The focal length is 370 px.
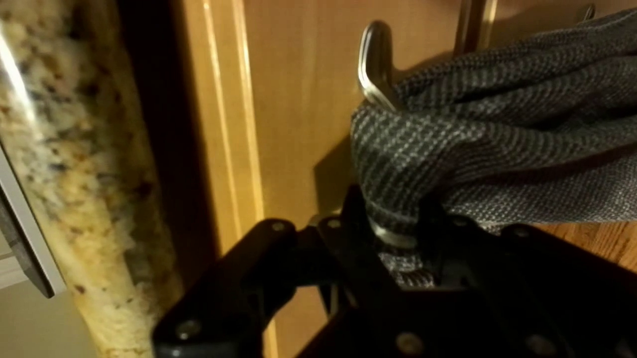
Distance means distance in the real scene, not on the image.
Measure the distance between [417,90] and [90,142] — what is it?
0.374 feet

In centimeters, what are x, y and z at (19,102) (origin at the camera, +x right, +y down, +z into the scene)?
(-7.1, -1.8, 8.6)

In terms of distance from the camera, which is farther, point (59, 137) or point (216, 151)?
point (216, 151)

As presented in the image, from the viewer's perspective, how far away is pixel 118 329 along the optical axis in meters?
0.123

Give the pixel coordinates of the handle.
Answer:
(376, 65)

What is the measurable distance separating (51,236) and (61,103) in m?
0.042

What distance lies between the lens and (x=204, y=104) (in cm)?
13.3

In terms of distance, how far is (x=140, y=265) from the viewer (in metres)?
0.118

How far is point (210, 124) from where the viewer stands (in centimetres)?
13.6

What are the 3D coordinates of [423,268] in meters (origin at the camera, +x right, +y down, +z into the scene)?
(0.041, 0.035, 0.146)

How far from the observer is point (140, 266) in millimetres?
118

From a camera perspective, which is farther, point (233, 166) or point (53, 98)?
point (233, 166)

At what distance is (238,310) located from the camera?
87mm

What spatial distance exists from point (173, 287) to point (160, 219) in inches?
1.13

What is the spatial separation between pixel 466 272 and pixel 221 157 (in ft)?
0.314

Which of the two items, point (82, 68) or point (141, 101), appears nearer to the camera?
point (82, 68)

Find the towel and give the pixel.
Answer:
[478, 124]

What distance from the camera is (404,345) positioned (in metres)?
0.069

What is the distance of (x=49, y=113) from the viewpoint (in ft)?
0.289
